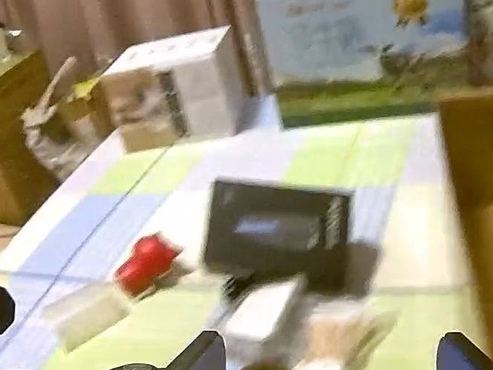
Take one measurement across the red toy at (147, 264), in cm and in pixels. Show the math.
Real size ~ 6.5 cm
Edge pixels: (128, 293), (164, 240)
Apparent size = sqrt((164 - 128)**2 + (293 - 240)**2) = 64 px
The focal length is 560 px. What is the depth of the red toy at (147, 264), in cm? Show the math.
Distance = focal length * real size / apparent size = 560 * 6.5 / 64 = 56.9 cm
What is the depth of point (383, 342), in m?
0.434
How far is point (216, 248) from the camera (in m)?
0.460
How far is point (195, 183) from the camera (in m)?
0.705
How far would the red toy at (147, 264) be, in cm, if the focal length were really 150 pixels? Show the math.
Distance = focal length * real size / apparent size = 150 * 6.5 / 64 = 15.2 cm
